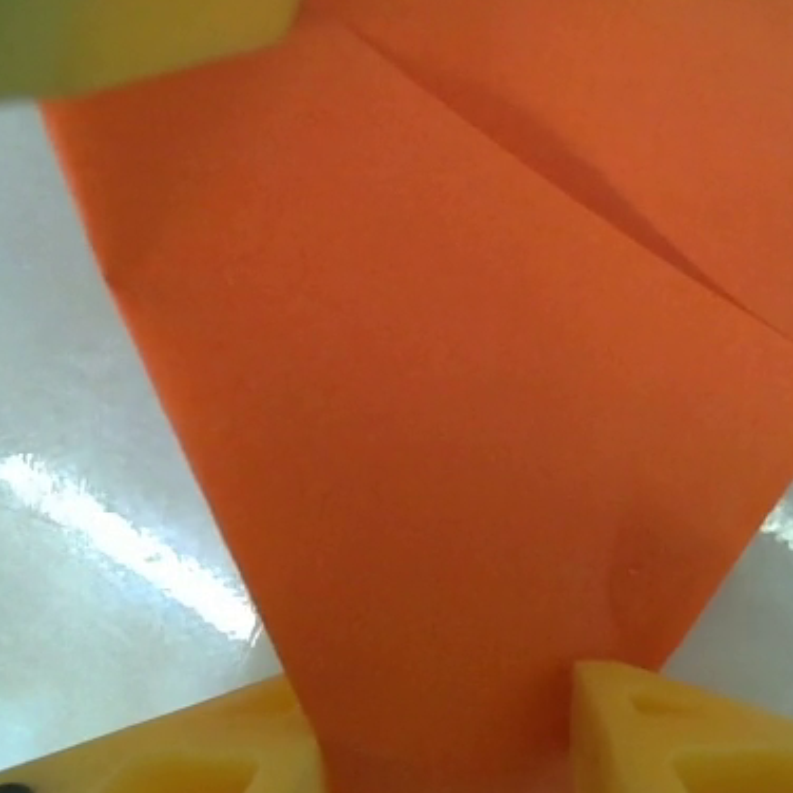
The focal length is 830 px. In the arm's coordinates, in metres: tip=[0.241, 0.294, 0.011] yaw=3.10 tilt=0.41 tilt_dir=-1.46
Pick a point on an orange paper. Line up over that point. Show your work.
Orange paper: pixel (724, 55)
Spot straight below the gripper: (470, 699)
Gap right in the image ~ 0.027 m
Gap up in the image ~ 0.069 m
Image right, in the arm's axes = (cos(yaw), sin(yaw)) = (cos(3.10), sin(3.10)) = (-0.999, 0.042)
Image up, in the arm's axes = (-sin(yaw), cos(yaw)) = (-0.042, -0.999)
Move = gap right * image right + gap up * image up = 0.027 * (-0.999, 0.042) + 0.069 * (-0.042, -0.999) = (-0.030, -0.068) m
Target = tip + move = (0.241, 0.294) + (-0.030, -0.068) = (0.211, 0.226) m
Length of the move = sqrt((-0.030)**2 + (-0.068)**2) = 0.074 m
Already lined up (within 0.02 m)? 0.074 >= 0.02, so no
